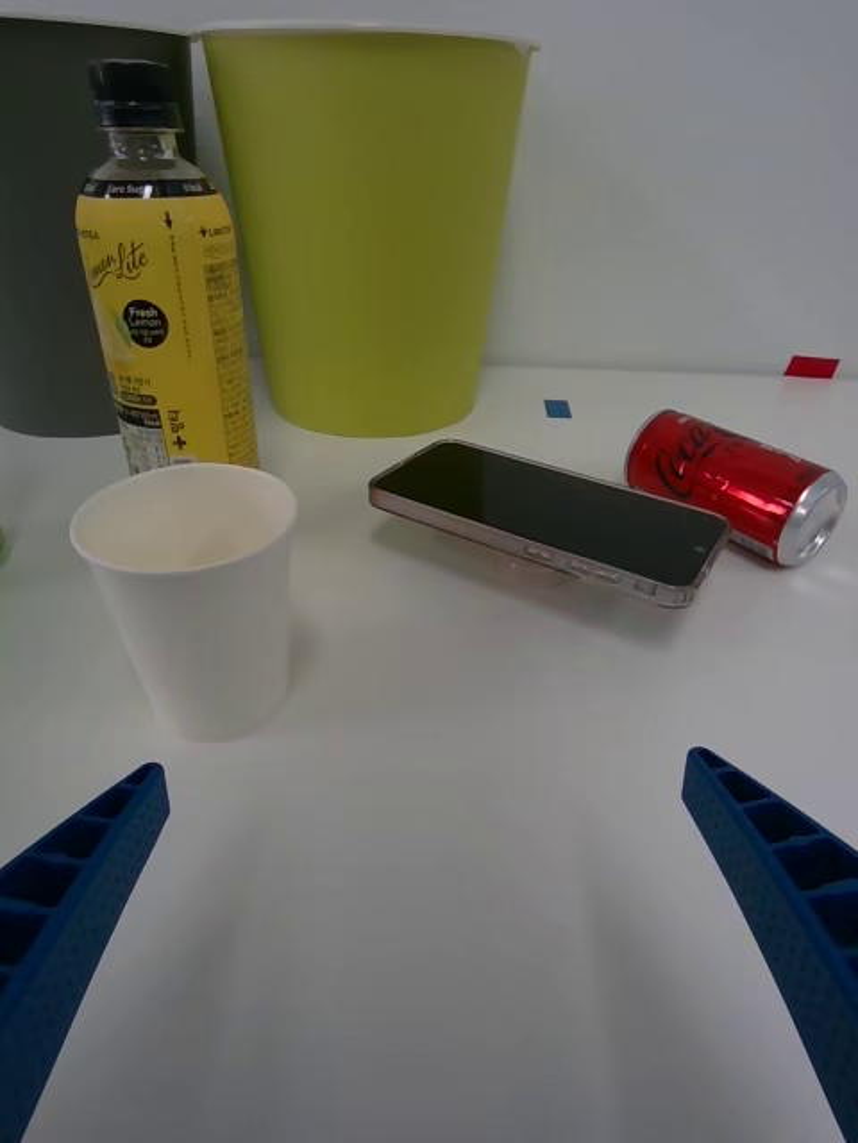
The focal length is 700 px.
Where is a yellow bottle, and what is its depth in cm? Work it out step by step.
Pixel: (159, 259)
Edges: (86, 273), (234, 257)
Size in pixels = √((234 − 86)² + (273 − 257)²) = 149 px
Real size ≈ 6.0 cm
Depth = focal length × real size ÷ size in pixels = 700 × 6.0 ÷ 149 = 28.2 cm
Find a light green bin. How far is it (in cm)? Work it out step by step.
Pixel: (370, 208)
Edges: (353, 435), (368, 28)
Size in pixels = √((368 − 353)² + (435 − 28)²) = 407 px
Real size ≈ 22.7 cm
Depth = focal length × real size ÷ size in pixels = 700 × 22.7 ÷ 407 = 39.0 cm
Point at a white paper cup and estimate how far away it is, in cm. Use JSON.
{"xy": [197, 584], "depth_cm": 20.5}
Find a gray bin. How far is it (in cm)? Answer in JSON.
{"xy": [52, 367], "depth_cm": 44.0}
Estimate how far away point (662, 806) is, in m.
0.239
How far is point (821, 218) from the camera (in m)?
0.558
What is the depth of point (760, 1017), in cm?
18.3
